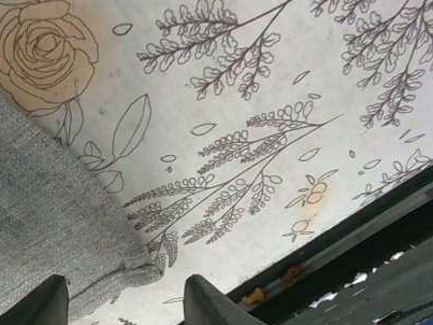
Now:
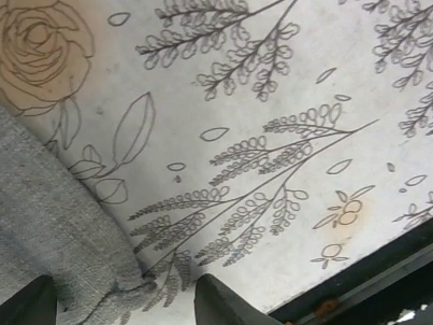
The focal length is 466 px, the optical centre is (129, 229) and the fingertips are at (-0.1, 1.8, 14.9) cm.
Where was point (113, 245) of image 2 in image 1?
[119, 230]
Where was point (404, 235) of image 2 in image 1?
[360, 210]
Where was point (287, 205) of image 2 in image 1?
[264, 188]
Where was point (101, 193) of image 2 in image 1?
[101, 183]
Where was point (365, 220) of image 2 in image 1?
[329, 199]
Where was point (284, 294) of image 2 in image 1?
[258, 265]
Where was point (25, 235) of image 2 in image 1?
[33, 222]
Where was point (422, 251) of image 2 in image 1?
[372, 221]
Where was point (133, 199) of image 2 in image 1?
[129, 188]
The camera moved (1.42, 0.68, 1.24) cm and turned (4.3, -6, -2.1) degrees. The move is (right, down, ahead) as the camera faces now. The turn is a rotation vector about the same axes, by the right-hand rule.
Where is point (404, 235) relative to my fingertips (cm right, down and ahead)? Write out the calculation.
In image 1: (360, 210)
Lens distortion: small
Corrected for the turn = (360, 210) rotated by (-4.3, 6, 2.1) degrees = (424, 255)
Shift in x = 424 - 404 = 20 px
Pixels from centre = 424 - 129 = 295 px
Depth = (focal length · move right - pixels from centre · move ahead) / shift = (466 · 1.42 - 295 · 1.24) / 20 = (661.72 - 365.8) / 20 = 295.92 / 20 = 14.8 cm
Right of the camera = (x - centre x) · depth / focal length = (404 - 129) · 14.8 / 466 = 8.7 cm
Down from the camera = (y - centre y) · depth / focal length = (235 - 229) · 14.8 / 466 = 0.2 cm
Offset = (right, down, depth) - fingertips = (8.7, 0.2, 14.8) - (-0.1, 1.8, 14.9) = (8.8, -1.6, -0.1) cm
Between the fingers? no
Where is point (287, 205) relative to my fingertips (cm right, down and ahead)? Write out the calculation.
In image 1: (264, 188)
Lens distortion: small
Corrected for the turn = (264, 188) rotated by (-4.3, 6, 2.1) degrees = (319, 228)
Shift in x = 319 - 287 = 32 px
Pixels from centre = 319 - 129 = 190 px
Depth = (focal length · move right - pixels from centre · move ahead) / shift = (466 · 1.42 - 190 · 1.24) / 32 = (661.72 - 235.6) / 32 = 426.12 / 32 = 13.3 cm
Right of the camera = (x - centre x) · depth / focal length = (287 - 129) · 13.3 / 466 = 4.5 cm
Down from the camera = (y - centre y) · depth / focal length = (205 - 229) · 13.3 / 466 = -0.7 cm
Offset = (right, down, depth) - fingertips = (4.5, -0.7, 13.3) - (-0.1, 1.8, 14.9) = (4.6, -2.5, -1.6) cm
Between the fingers? no
